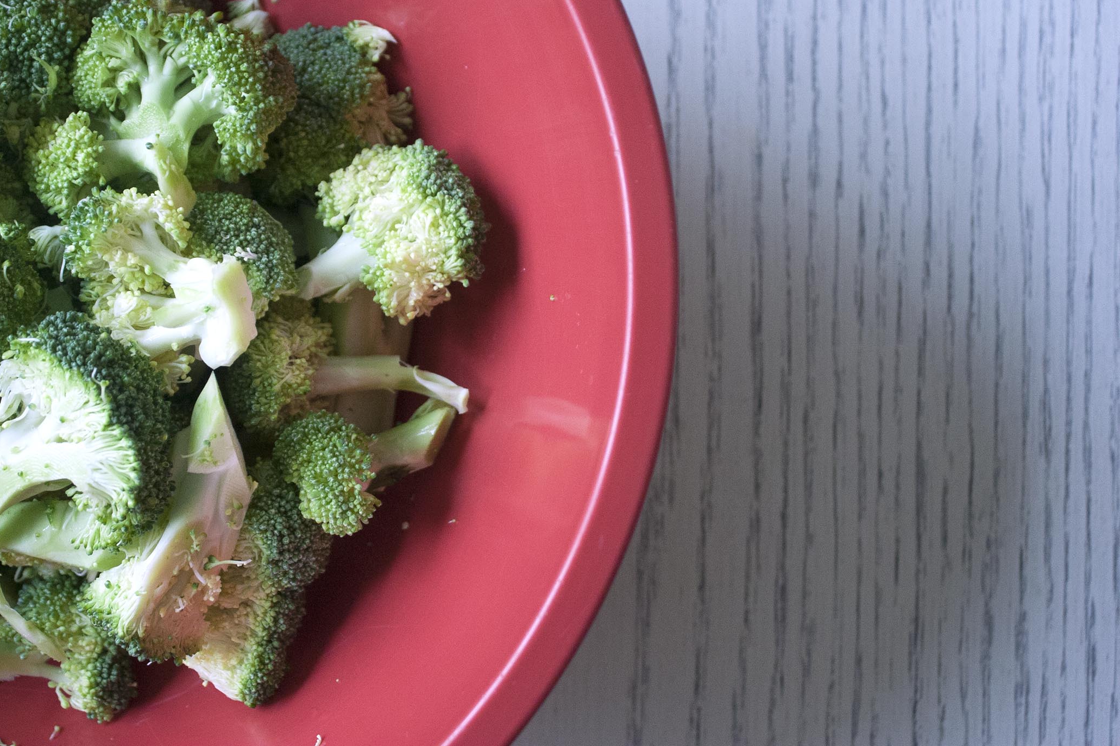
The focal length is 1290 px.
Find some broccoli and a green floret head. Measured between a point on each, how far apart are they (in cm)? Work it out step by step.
Broccoli: at (179, 545), depth ≈ 28.2 cm
Green floret head: at (76, 431), depth ≈ 27.0 cm
Gap in the image plane ≈ 3.2 cm
Depth gap = 28.2 − 27.0 = 1.2 cm
Total distance = √(gap in the image plane² + depth gap²) = √(3.2² + 1.2²) = 3.4 cm
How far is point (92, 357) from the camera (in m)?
0.270
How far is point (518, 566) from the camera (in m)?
0.286
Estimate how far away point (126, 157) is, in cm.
29.6
